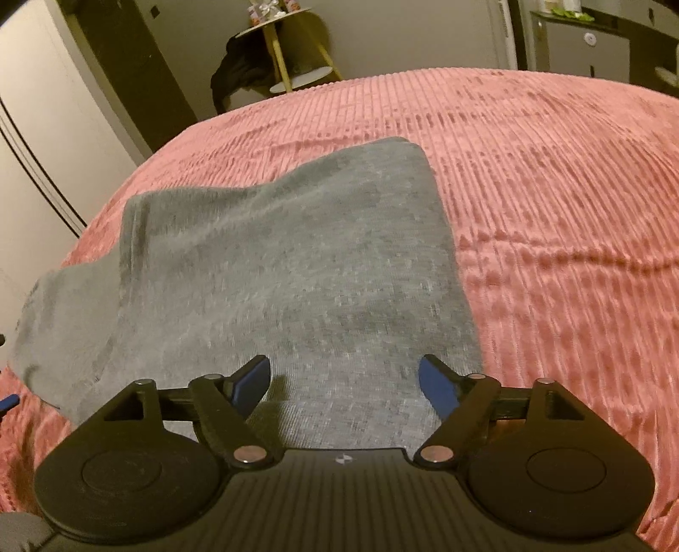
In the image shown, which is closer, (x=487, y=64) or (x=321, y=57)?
(x=487, y=64)

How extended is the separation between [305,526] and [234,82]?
1994 millimetres

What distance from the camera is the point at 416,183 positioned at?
0.632 feet

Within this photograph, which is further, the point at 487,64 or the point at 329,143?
the point at 487,64

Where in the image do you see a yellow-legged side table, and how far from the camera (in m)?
[279, 55], 1.261 m

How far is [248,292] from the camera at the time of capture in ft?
0.609

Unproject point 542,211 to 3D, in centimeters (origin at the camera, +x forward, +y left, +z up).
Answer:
(18.9, -14.1, 5.5)

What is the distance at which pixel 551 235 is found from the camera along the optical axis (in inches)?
6.94

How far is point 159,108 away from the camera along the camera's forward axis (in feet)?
7.043

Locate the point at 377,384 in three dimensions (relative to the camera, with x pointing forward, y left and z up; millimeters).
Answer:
(136, -15, -42)

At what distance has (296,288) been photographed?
0.567ft

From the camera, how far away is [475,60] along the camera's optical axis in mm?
1262

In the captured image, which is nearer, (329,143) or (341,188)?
(341,188)

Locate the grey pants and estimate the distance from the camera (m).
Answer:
[271,271], 0.188 m

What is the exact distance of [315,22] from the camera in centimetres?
134.5

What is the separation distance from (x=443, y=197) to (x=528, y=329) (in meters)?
0.124

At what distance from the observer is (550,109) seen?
26.1cm

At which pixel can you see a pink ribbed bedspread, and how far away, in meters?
[551, 204], 0.191 meters

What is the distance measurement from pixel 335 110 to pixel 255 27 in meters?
1.378

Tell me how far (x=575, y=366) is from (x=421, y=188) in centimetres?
14.1
